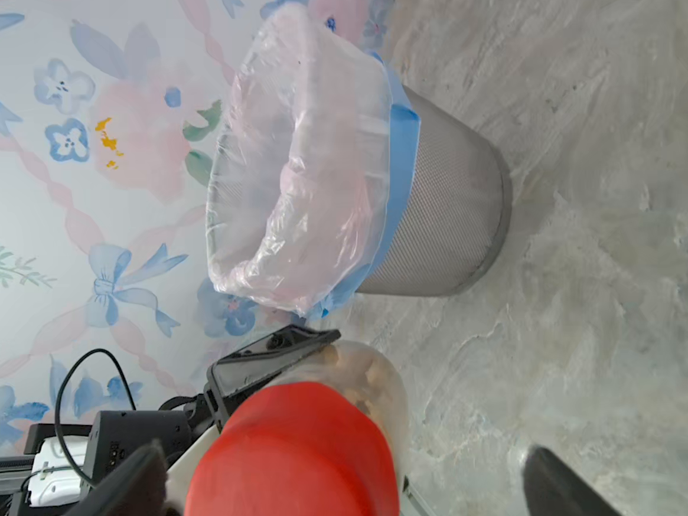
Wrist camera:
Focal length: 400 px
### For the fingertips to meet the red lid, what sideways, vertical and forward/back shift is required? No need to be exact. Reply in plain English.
Travel 2 centimeters to the left, 3 centimeters down and 1 centimeter forward.

